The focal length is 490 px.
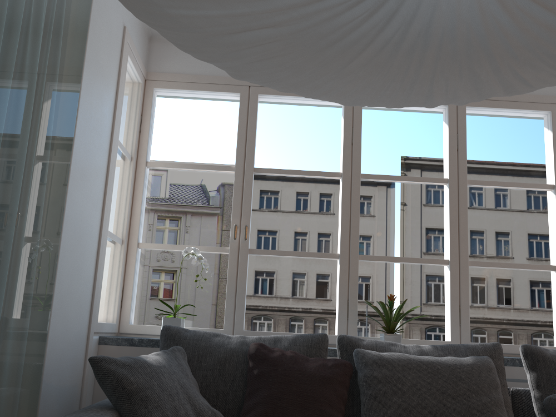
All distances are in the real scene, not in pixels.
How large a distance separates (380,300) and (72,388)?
5478 cm

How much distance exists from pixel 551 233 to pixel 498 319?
20.3m

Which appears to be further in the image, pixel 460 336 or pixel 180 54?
pixel 180 54

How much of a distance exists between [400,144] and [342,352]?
26291mm

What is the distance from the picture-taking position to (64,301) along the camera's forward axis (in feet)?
7.00

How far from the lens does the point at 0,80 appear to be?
161 centimetres

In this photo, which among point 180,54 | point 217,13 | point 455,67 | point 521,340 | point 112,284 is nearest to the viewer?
point 217,13

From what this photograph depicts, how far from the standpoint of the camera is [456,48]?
1.02 meters

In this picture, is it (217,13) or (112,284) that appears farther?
(112,284)

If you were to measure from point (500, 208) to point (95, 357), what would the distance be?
53045 millimetres

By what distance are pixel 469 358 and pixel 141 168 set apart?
2.20 metres

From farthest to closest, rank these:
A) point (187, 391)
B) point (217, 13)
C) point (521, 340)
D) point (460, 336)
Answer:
point (521, 340), point (460, 336), point (187, 391), point (217, 13)

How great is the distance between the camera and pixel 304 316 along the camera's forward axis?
56972 mm

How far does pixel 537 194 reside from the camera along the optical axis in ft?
159

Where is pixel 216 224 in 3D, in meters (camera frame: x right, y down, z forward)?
(-7.58, 1.98, 60.62)

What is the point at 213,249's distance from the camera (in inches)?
120

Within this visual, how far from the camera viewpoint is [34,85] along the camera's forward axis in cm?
183

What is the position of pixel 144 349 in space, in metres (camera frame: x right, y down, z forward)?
(-0.71, 0.75, 2.57)

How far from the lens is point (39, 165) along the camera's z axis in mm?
1880

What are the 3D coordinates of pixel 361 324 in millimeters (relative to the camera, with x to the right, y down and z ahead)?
(9393, 13089, 54741)

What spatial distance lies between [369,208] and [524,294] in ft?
61.5

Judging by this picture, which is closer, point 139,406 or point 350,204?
point 139,406

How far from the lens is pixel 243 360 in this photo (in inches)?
87.8
